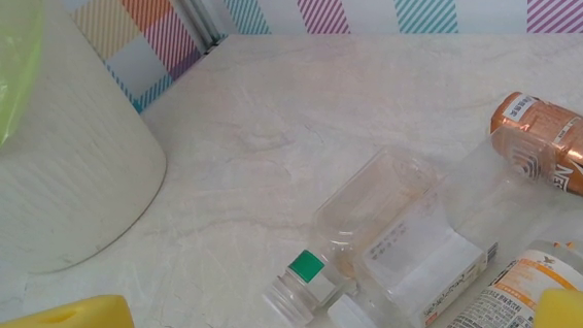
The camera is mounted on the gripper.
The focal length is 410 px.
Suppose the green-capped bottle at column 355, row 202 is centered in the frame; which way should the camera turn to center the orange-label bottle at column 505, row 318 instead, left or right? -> Right
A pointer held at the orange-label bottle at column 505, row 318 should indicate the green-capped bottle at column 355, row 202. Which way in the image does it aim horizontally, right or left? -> Left
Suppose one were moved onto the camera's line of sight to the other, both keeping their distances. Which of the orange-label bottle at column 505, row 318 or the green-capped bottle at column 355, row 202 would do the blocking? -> The orange-label bottle
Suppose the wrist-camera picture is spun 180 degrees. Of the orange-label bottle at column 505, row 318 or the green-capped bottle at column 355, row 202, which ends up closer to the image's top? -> The orange-label bottle
